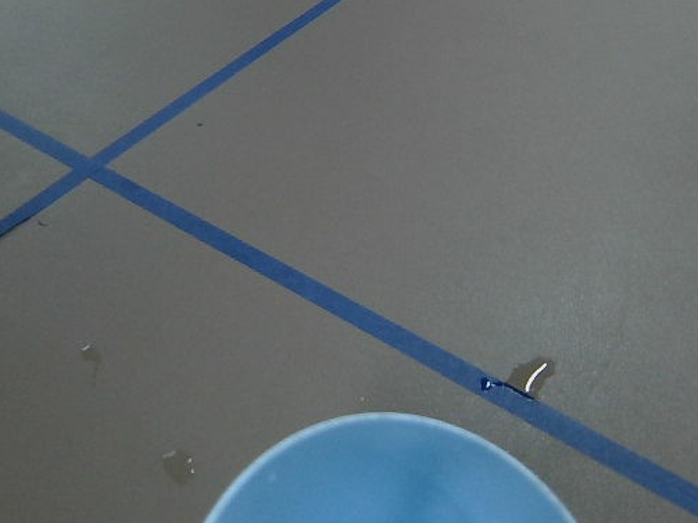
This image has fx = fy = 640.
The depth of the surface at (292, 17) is 40.3 cm.
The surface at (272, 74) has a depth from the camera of 36.1 cm.
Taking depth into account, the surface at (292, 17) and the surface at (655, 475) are 32.3 cm apart.
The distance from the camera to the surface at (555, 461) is 21.9 cm.
